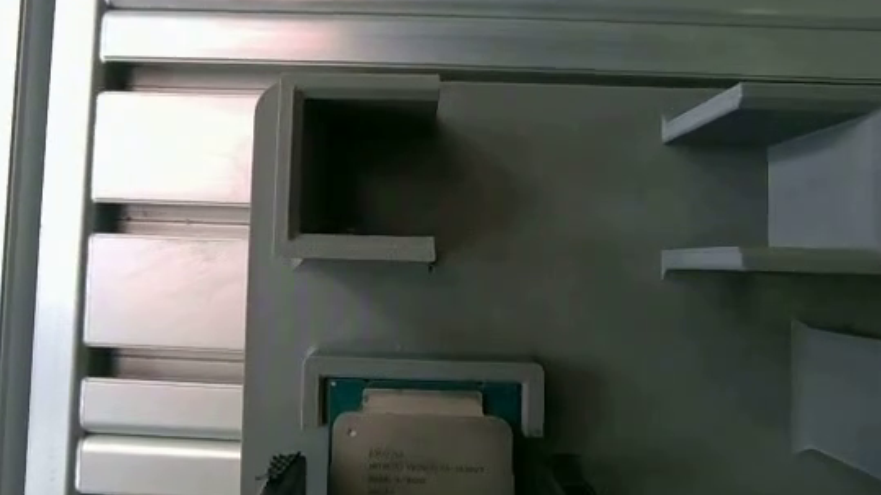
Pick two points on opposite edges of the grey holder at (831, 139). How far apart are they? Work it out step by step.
Real span ~ 3.8 cm
Edges: (784, 85), (784, 272)
Span in pixels = 272 - 85 = 187 px
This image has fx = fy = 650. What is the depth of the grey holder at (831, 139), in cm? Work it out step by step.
Depth = focal length * real span / span in pixels = 650 * 3.8 / 187 = 13.2 cm
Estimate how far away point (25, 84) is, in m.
0.183
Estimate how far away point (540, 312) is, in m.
0.167
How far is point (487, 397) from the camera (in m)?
0.156
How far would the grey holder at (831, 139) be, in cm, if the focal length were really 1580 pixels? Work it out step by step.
Depth = focal length * real span / span in pixels = 1580 * 3.8 / 187 = 32.1 cm
